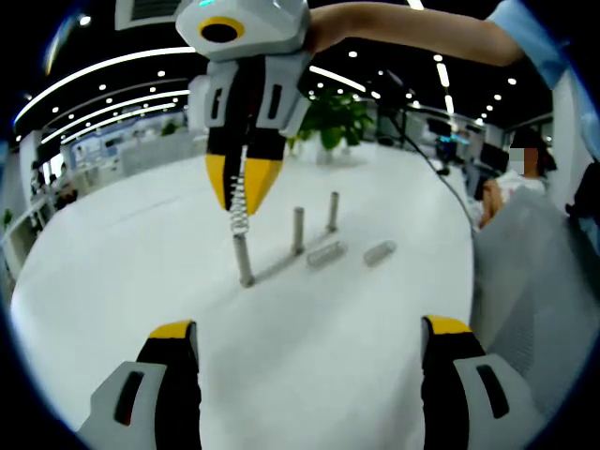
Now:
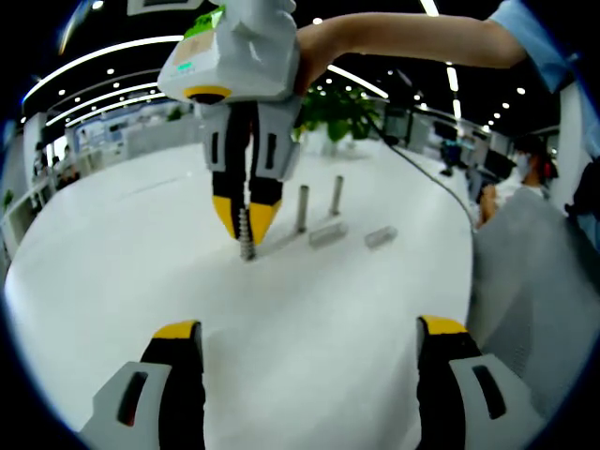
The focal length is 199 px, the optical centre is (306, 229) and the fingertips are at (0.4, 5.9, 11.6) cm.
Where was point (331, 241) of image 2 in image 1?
[330, 261]
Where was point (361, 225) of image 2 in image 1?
[359, 242]
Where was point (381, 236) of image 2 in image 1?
[379, 252]
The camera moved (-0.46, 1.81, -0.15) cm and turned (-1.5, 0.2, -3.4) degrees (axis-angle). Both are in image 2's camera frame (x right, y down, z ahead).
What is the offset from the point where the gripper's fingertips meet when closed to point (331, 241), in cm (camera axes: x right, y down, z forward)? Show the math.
Same point in image 1: (330, 261)
Lens distortion: small
With the camera's turn undone = (330, 261) rotated by (1.5, -0.2, 3.4) degrees = (327, 257)
Parallax in y = 257 - 241 = 16 px
Pixels from centre = 257 - 229 = 28 px
Depth = (focal length * move down - pixels from centre * move ahead) / parallax = (199 * 1.81 - 28 * (-0.15)) / 16 = (360.19 - (-4.2)) / 16 = 364.39 / 16 = 22.8 cm
Right of the camera = (x - centre x) * depth / focal length = (331 - 306) * 22.8 / 199 = 2.9 cm
Down from the camera = (y - centre y) * depth / focal length = (241 - 229) * 22.8 / 199 = 1.4 cm
Offset = (right, down, depth) - fingertips = (2.9, 1.4, 22.8) - (0.4, 5.9, 11.6) = (2.5, -4.5, 11.2) cm
Is that point where the fingertips would close? no
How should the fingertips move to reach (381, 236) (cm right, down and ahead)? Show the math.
Same point in image 1: (379, 252)
Lens distortion: small
With the camera's turn undone = (379, 252) rotated by (1.5, -0.2, 3.4) degrees = (377, 251)
Parallax in y = 251 - 236 = 15 px
Pixels from centre = 251 - 229 = 22 px
Depth = (focal length * move down - pixels from centre * move ahead) / parallax = (199 * 1.81 - 22 * (-0.15)) / 15 = (360.19 - (-3.3)) / 15 = 363.49 / 15 = 24.2 cm
Right of the camera ≈ 9.5 cm
Down from the camera ≈ 0.9 cm
Offset = (right, down, depth) - fingertips = (9.5, 0.9, 24.2) - (0.4, 5.9, 11.6) = (9.1, -5.0, 12.6) cm
Is that point where the fingertips would close? no
